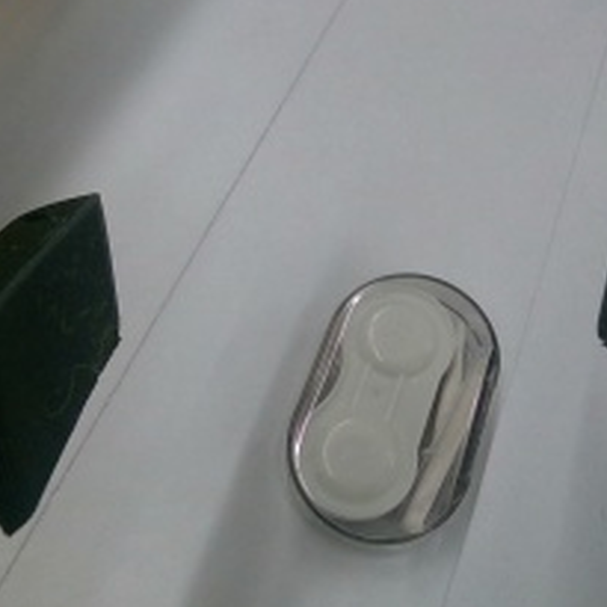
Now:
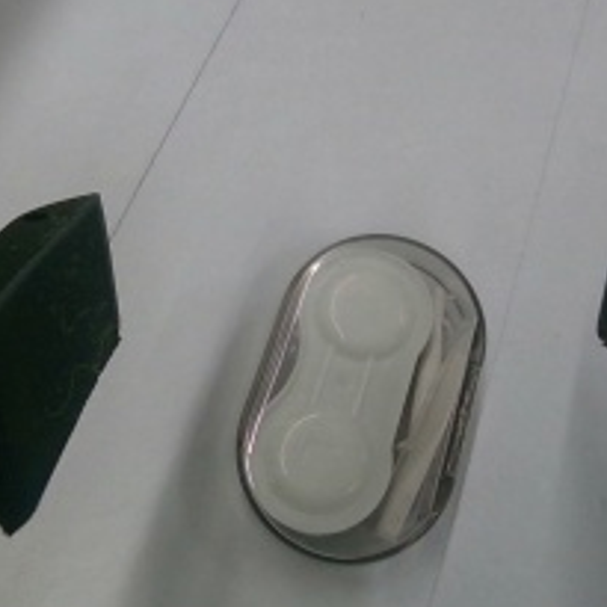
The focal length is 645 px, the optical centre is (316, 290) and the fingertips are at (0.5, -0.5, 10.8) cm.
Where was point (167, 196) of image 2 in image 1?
[231, 239]
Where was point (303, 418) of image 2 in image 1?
[343, 422]
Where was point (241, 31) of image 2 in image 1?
[297, 105]
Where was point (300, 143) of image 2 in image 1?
[345, 198]
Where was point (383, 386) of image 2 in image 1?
[411, 399]
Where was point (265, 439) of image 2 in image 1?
[310, 438]
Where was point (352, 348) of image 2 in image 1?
[386, 366]
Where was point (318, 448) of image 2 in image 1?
[355, 447]
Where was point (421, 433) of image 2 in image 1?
[442, 440]
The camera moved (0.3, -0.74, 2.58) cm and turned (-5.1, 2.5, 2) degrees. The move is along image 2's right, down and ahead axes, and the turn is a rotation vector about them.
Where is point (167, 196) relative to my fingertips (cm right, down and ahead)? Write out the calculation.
In image 1: (231, 239)
Lens distortion: small
Corrected for the turn = (231, 239) rotated by (5.1, -2.5, -2) degrees = (198, 184)
Disparity in x = 198 − 167 = 31 px
Pixels from centre = 198 − 316 = -118 px
Depth = (focal length × move right − pixels from centre × move ahead) ÷ disparity = (645 × 0.3 − (-118) × 2.58) ÷ 31 = (193.5 − (-304.44)) ÷ 31 = 497.94 ÷ 31 = 16.1 cm
Right of the camera = (x − centre x) × depth ÷ focal length = (167 − 316) × 16.1 ÷ 645 = -3.7 cm
Down from the camera = (y − centre y) × depth ÷ focal length = (196 − 290) × 16.1 ÷ 645 = -2.3 cm
From the fingertips = (right, down, depth) − fingertips = (-3.7, -2.3, 16.1) − (0.5, -0.5, 10.8) = (-4.2, -1.8, 5.3) cm
Between the fingers? no
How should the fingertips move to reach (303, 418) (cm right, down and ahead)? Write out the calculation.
In image 1: (343, 422)
Lens distortion: small
Corrected for the turn = (343, 422) rotated by (5.1, -2.5, -2) degrees = (318, 362)
Disparity in y = 362 − 418 = -56 px
Pixels from centre = 362 − 290 = 72 px
Depth = (focal length × move down − pixels from centre × move ahead) ÷ disparity = (645 × (-0.74) − 72 × 2.58) ÷ (-56) = (-477.3 − 185.76) ÷ (-56) = -663.06 ÷ (-56) = 11.8 cm
Right of the camera = (x − centre x) × depth ÷ focal length = (303 − 316) × 11.8 ÷ 645 = -0.2 cm
Down from the camera = (y − centre y) × depth ÷ focal length = (418 − 290) × 11.8 ÷ 645 = 2.3 cm
From the fingertips = (right, down, depth) − fingertips = (-0.2, 2.3, 11.8) − (0.5, -0.5, 10.8) = (-0.7, 2.8, 1.0) cm
Between the fingers? no
